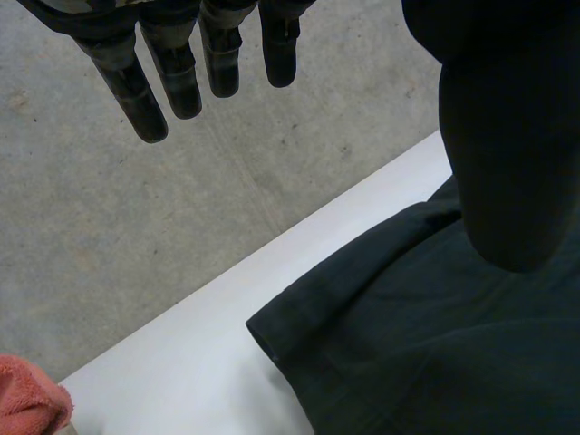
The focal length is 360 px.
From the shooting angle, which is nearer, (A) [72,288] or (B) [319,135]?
(A) [72,288]

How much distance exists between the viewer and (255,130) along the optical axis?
0.672 m

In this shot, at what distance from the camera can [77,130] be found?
22.46 inches

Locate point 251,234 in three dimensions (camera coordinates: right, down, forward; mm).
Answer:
(-75, 26, 683)

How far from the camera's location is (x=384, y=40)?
2.475 ft

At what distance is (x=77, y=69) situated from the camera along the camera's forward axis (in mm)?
565

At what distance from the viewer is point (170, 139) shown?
62.1cm

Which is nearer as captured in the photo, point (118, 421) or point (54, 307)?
point (118, 421)

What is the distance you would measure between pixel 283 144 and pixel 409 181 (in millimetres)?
252

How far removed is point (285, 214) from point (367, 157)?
21.9 centimetres

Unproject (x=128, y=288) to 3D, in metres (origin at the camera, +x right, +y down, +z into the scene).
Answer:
(-0.282, 0.118, 0.614)

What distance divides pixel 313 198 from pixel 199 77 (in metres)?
0.308

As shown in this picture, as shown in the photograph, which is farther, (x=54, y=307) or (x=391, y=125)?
(x=391, y=125)

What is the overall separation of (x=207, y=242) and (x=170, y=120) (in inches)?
8.84

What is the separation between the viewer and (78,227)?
0.581 metres

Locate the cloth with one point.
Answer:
[435, 363]

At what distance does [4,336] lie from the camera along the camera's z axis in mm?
556

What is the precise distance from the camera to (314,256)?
496 millimetres
